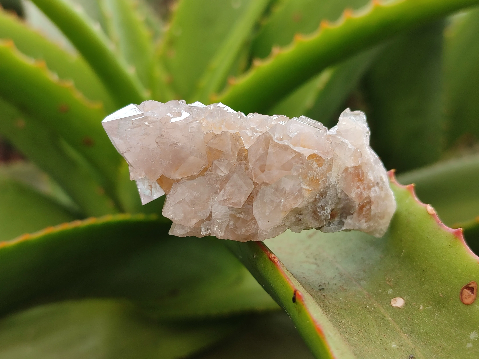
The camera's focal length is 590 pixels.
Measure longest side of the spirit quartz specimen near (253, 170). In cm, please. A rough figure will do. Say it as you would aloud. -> six centimetres
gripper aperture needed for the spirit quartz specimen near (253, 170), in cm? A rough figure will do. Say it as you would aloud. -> three centimetres
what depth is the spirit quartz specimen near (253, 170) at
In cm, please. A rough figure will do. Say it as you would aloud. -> twelve centimetres
